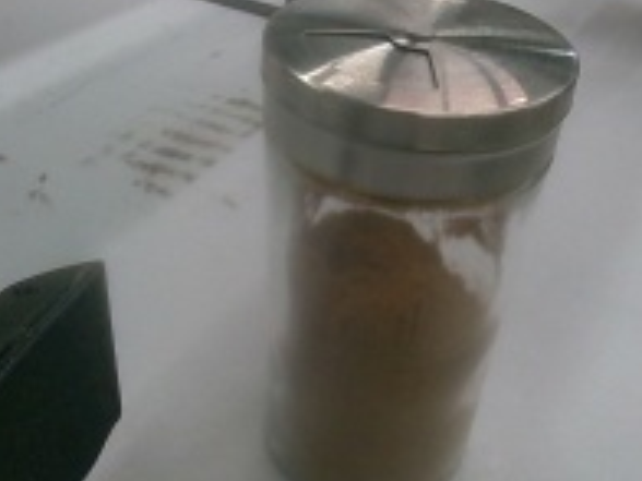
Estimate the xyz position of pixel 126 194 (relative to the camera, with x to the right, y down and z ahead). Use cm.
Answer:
(-6.5, -1.5, 24.1)

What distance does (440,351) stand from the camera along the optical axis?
125 millimetres

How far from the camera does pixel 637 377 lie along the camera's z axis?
19.3 centimetres

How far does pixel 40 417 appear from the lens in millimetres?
76

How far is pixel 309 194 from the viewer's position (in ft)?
0.361

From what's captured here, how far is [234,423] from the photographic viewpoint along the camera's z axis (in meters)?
0.174

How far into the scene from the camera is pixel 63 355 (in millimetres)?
82

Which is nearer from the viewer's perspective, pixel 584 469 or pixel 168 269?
pixel 584 469

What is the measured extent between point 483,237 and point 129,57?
0.815 ft

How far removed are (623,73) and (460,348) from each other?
26.3 cm

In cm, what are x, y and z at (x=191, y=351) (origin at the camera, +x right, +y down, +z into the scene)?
(-3.4, 3.0, 19.1)

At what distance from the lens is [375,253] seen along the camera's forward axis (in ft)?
0.361

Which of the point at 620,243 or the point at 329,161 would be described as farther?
the point at 620,243

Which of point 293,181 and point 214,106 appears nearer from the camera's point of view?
point 293,181

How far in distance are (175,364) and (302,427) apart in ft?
0.177

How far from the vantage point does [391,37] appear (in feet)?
0.355

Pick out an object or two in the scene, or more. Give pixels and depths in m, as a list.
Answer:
- metal lid [417, 86]: 0.098 m

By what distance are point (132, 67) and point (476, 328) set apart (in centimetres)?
23.3
